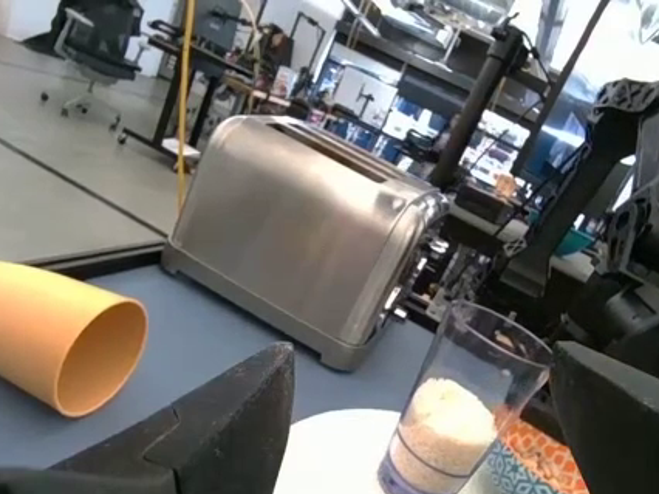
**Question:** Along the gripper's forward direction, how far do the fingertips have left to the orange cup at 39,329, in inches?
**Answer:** ~7 in

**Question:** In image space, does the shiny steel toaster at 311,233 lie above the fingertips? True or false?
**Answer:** true

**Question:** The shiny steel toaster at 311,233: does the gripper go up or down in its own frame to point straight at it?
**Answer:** down

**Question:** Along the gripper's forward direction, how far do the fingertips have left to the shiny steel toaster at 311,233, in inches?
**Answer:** ~16 in

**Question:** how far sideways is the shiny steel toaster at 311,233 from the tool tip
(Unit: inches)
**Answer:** left: 3 in

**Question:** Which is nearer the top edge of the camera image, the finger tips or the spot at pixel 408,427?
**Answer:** the finger tips

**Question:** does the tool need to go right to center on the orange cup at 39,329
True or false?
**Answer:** false

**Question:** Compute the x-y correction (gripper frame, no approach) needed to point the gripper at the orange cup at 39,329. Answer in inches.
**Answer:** left: 8 in / down: 3 in

